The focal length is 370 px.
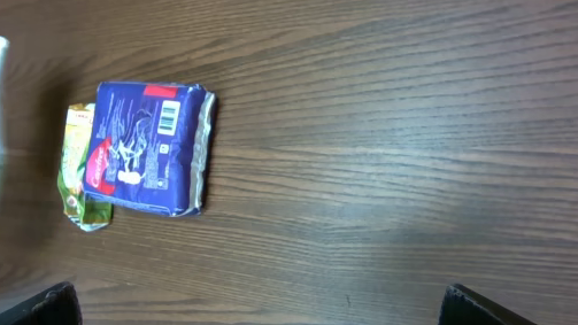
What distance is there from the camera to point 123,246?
1.402ft

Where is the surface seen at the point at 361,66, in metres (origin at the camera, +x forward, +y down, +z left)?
(0.362, -0.092, -0.068)

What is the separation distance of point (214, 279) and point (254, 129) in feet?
0.54

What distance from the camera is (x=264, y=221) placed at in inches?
14.91

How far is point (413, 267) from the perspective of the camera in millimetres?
336

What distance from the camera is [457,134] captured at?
1.095 feet

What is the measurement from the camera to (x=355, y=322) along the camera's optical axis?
0.35 metres

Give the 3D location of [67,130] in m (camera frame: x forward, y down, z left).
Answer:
(0.417, -0.038, 0.261)

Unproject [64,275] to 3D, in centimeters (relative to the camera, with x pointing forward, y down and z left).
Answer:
(45.2, 14.5, 28.8)

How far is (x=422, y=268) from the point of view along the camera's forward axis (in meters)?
0.33

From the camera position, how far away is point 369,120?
356 millimetres

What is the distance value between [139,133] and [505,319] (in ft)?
1.14

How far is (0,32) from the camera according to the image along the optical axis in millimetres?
519

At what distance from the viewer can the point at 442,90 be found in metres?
0.34

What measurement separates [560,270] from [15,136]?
2.095ft

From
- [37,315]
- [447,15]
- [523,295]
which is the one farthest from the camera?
[447,15]

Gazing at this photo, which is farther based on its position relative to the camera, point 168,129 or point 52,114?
point 52,114

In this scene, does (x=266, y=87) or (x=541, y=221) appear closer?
(x=541, y=221)

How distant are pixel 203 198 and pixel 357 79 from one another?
20.0cm

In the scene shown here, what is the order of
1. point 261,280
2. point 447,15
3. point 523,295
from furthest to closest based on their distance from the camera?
point 261,280 → point 447,15 → point 523,295

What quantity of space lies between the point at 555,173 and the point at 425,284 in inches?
5.33

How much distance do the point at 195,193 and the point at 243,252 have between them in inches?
3.07

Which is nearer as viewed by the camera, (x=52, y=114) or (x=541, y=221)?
(x=541, y=221)
